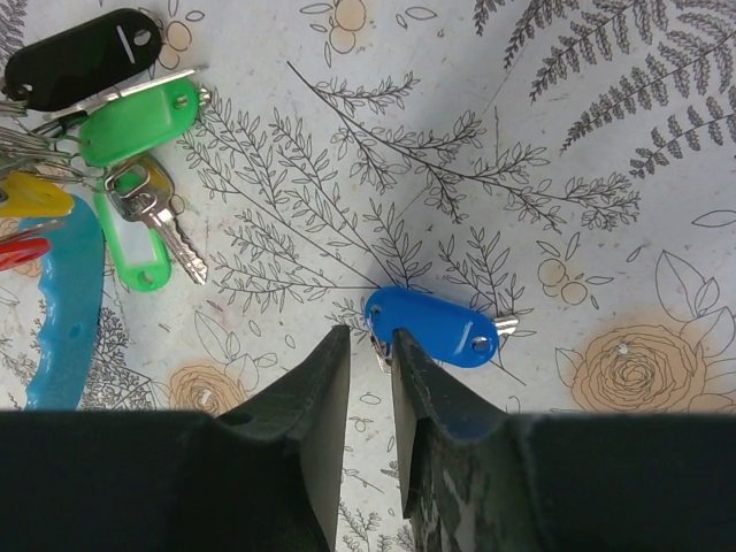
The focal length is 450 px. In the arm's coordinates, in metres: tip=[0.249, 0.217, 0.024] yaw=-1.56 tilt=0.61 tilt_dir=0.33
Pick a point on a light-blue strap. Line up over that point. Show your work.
Light-blue strap: at (63, 312)
Spot straight below the gripper: (378, 321)
Offset right in the picture ≈ -0.123 m
Offset up in the picture ≈ -0.001 m
Picture right, in the arm's axes = (cos(yaw), sin(yaw)) = (cos(-1.56), sin(-1.56)) = (0.011, -1.000)
Picture up, in the arm's axes = (-sin(yaw), cos(yaw)) = (1.000, 0.011)
Move = offset right × picture right + offset up × picture up = -0.123 × (0.011, -1.000) + (-0.001) × (1.000, 0.011) = (-0.002, 0.123) m
New position = tip + move = (0.249, 0.217) + (-0.002, 0.123) = (0.247, 0.340) m
Distance to move = √((-0.002)² + 0.123²) = 0.123 m
Lined up already (within 0.02 m)? 0.123 ≥ 0.02, so no
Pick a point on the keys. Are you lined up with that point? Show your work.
Keys: at (436, 326)
Spot straight below the gripper: (378, 321)
Offset right in the picture ≈ 0.020 m
Offset up in the picture ≈ 0.001 m
Picture right, in the arm's axes = (cos(yaw), sin(yaw)) = (cos(-1.56), sin(-1.56)) = (0.011, -1.000)
Picture up, in the arm's axes = (-sin(yaw), cos(yaw)) = (1.000, 0.011)
Move = offset right × picture right + offset up × picture up = 0.020 × (0.011, -1.000) + 0.001 × (1.000, 0.011) = (0.001, -0.020) m
New position = tip + move = (0.249, 0.217) + (0.001, -0.020) = (0.250, 0.197) m
Distance to move = √(0.001² + (-0.020)²) = 0.02002 m
Lined up (within 0.02 m)? 0.02002 ≥ 0.02, so no
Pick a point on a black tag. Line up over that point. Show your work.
Black tag: at (81, 59)
Spot straight below the gripper: (378, 321)
Offset right in the picture ≈ -0.088 m
Offset up in the picture ≈ 0.087 m
Picture right, in the arm's axes = (cos(yaw), sin(yaw)) = (cos(-1.56), sin(-1.56)) = (0.011, -1.000)
Picture up, in the arm's axes = (-sin(yaw), cos(yaw)) = (1.000, 0.011)
Move = offset right × picture right + offset up × picture up = -0.088 × (0.011, -1.000) + 0.087 × (1.000, 0.011) = (0.086, 0.089) m
New position = tip + move = (0.249, 0.217) + (0.086, 0.089) = (0.335, 0.306) m
Distance to move = √(0.086² + 0.089²) = 0.124 m
Lined up already (within 0.02 m)? 0.124 ≥ 0.02, so no
